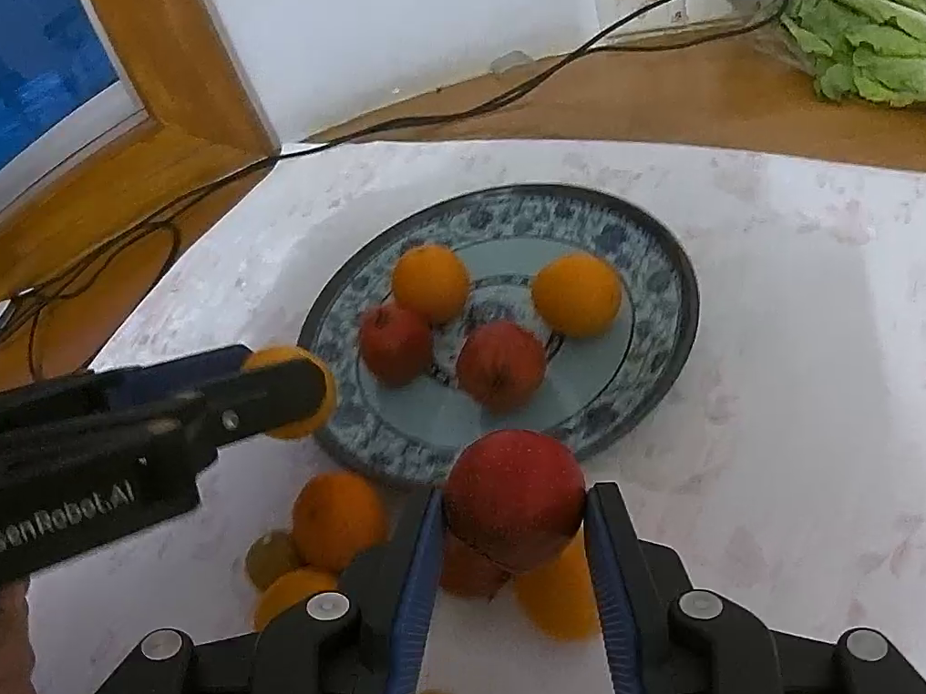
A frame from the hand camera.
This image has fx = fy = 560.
> Reading the image from right to left, which do you come to first, the bagged lettuce near <879, 42> or the red apple near <392, 333>?
a: the bagged lettuce
b: the red apple
a
> Sorting the bagged lettuce near <879, 42> and the red apple near <392, 333> by pixel x in descending order, which comes first, the bagged lettuce near <879, 42> or the red apple near <392, 333>?
a: the bagged lettuce
b: the red apple
a
> If the photo were rotated 90 degrees clockwise, which would be further right: the red apple near <392, 333> or the bagged lettuce near <879, 42>?
a: the red apple
b: the bagged lettuce
b
